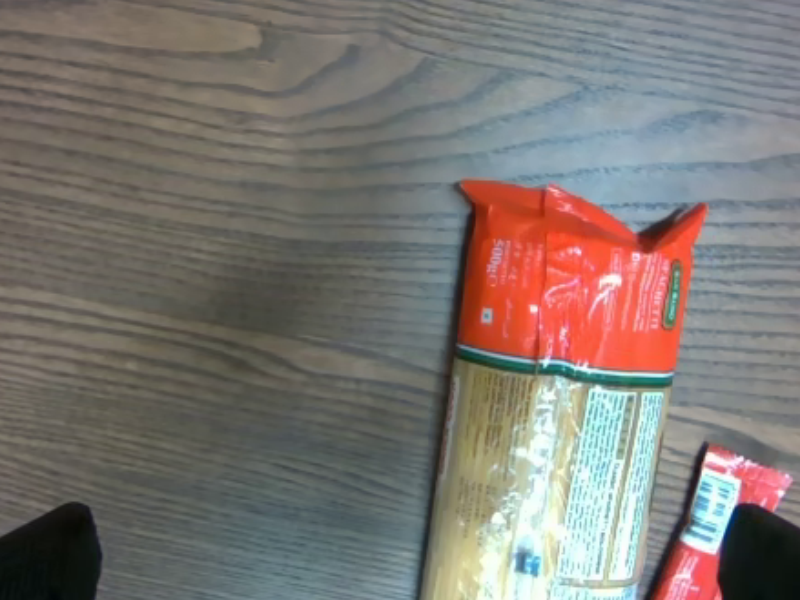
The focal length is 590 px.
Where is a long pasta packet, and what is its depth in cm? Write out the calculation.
Position in the image: (564, 453)
Opposite edges: (446, 416), (662, 439)
Size in the image = sqrt((662 - 446)**2 + (439 - 416)**2) = 217 px
Actual size ~ 8.1 cm
Distance from the camera = focal length * actual size / size in the image = 590 * 8.1 / 217 = 22.0 cm
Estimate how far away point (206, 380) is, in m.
0.252
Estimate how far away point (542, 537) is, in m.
0.220
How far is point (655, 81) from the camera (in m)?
0.233
